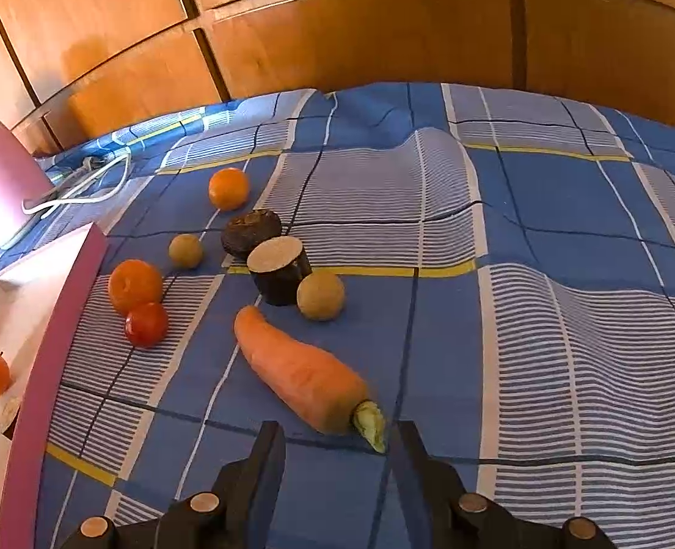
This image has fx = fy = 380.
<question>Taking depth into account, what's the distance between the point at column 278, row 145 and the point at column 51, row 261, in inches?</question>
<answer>11 in</answer>
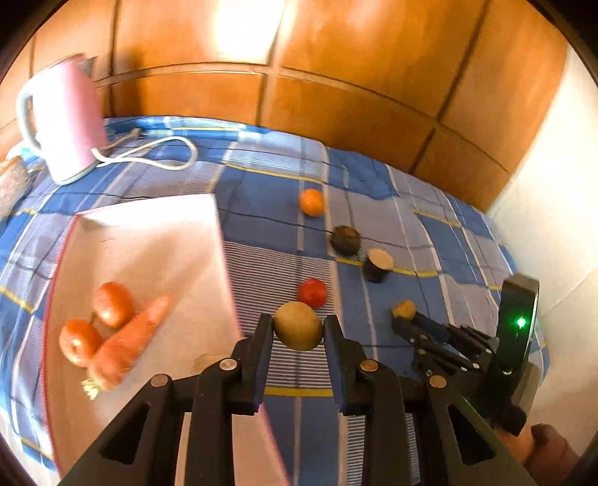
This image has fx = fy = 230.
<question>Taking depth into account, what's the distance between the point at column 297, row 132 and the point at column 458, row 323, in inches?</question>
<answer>19 in</answer>
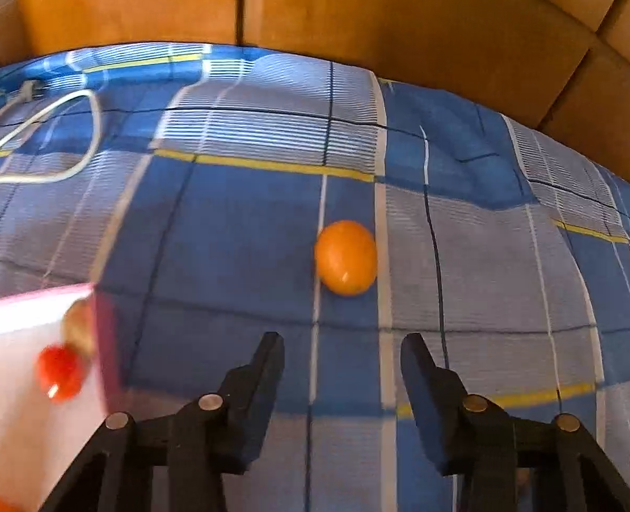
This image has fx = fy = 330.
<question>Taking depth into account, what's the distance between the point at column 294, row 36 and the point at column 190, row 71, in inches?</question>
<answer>5 in</answer>
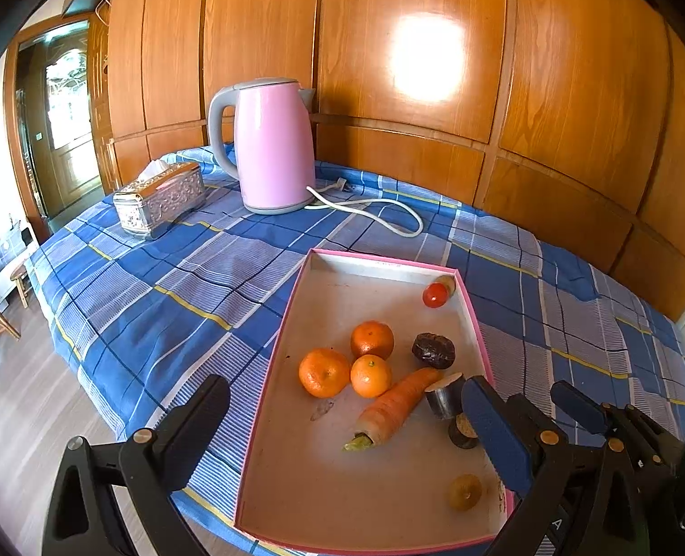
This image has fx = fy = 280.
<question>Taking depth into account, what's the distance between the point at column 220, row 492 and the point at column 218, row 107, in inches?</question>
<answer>22 in</answer>
